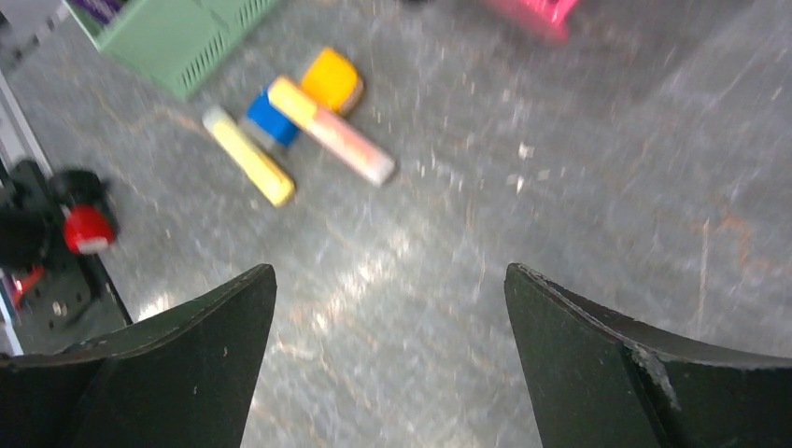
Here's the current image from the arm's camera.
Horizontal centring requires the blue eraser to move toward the right.
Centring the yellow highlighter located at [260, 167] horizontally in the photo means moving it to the right.
